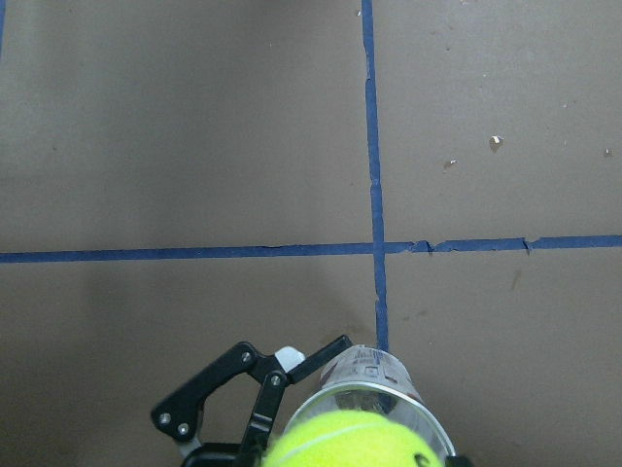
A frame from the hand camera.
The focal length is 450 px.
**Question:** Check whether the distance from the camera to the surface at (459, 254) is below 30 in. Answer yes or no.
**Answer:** yes

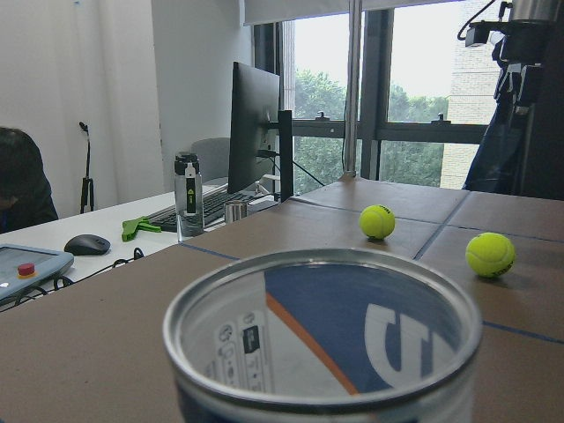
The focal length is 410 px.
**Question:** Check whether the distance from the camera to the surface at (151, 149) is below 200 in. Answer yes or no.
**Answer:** yes

